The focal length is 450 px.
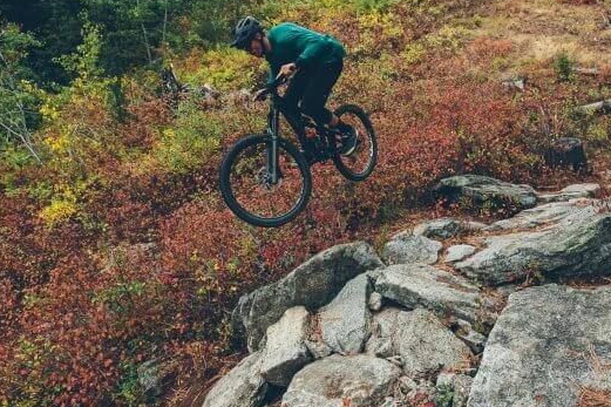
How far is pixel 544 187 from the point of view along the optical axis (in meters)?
7.48

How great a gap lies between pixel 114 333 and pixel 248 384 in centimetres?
289

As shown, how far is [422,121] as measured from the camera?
30.9 feet

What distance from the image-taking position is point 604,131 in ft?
29.2

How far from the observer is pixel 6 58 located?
1393 centimetres

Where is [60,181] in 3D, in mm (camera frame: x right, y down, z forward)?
(-6068, -598, 12724)

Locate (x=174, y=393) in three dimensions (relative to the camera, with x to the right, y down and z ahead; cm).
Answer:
(-178, 273, 690)

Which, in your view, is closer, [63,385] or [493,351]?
[493,351]

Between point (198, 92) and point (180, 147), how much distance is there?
3.32 meters

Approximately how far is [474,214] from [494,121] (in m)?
2.70

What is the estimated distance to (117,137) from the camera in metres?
13.9

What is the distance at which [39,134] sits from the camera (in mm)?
16010

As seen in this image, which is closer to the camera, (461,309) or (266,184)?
(461,309)

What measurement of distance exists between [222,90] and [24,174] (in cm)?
588

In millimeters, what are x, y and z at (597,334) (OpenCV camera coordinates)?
(2995, 1341, 4114)

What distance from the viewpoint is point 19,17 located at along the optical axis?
27166 millimetres

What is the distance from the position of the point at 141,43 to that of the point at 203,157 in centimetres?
891

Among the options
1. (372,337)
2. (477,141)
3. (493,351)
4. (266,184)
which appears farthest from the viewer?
(477,141)

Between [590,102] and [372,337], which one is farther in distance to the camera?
[590,102]

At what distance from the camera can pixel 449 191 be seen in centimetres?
755

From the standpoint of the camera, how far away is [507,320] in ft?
14.8

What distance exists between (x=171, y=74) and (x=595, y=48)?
1386 cm

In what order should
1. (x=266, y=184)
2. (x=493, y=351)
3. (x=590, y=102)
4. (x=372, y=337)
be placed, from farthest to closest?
1. (x=590, y=102)
2. (x=266, y=184)
3. (x=372, y=337)
4. (x=493, y=351)
